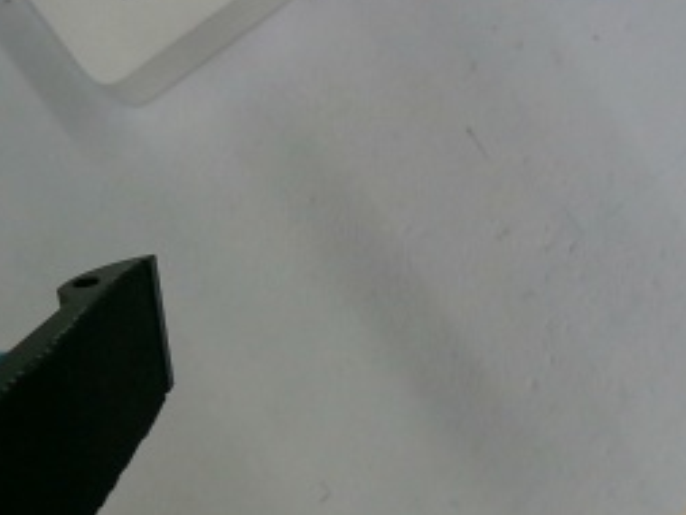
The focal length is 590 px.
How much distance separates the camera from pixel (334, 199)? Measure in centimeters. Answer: The depth is 23.9 centimeters.
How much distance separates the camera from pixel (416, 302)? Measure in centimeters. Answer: The depth is 24.0 centimeters.
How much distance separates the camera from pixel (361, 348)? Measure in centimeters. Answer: The depth is 24.0 centimeters.
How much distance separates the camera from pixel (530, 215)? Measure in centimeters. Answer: The depth is 24.0 centimeters.
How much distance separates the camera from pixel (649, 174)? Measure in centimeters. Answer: The depth is 24.0 centimeters.
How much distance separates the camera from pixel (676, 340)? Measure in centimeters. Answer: The depth is 24.1 centimeters.
